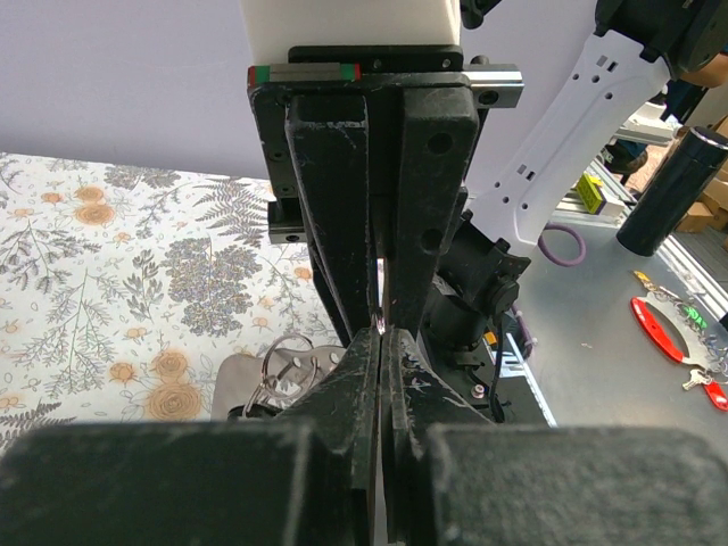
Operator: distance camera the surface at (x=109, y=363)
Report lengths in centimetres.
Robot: About 44.2 cm
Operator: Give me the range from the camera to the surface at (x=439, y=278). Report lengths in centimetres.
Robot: About 50.5 cm
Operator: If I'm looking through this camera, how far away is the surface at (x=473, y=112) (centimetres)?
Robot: About 12.9 cm
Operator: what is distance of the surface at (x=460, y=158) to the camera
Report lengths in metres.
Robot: About 0.137 m
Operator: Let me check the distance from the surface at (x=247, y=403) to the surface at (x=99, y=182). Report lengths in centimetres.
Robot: About 37.7 cm
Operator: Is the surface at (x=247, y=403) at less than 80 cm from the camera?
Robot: Yes
